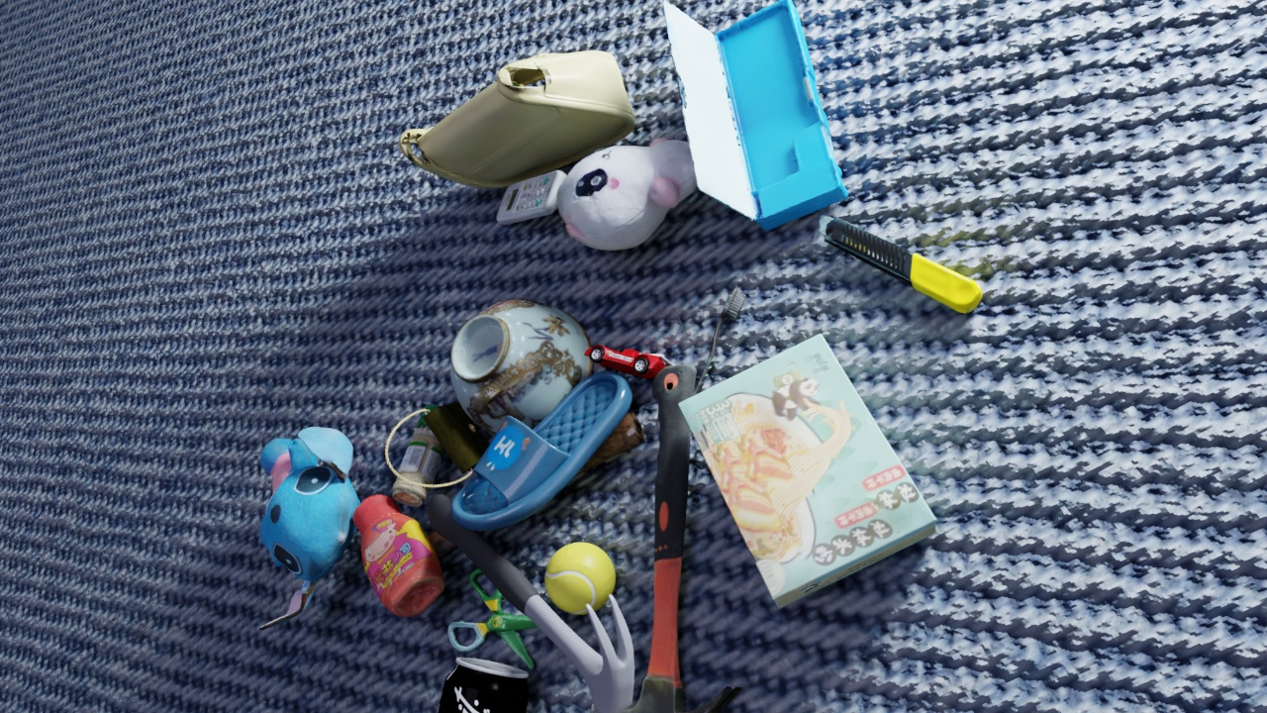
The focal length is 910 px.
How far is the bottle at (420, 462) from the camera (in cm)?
98.6
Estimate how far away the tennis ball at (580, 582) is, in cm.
84.2
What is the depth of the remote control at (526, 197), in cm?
103.2
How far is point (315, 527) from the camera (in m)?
0.969
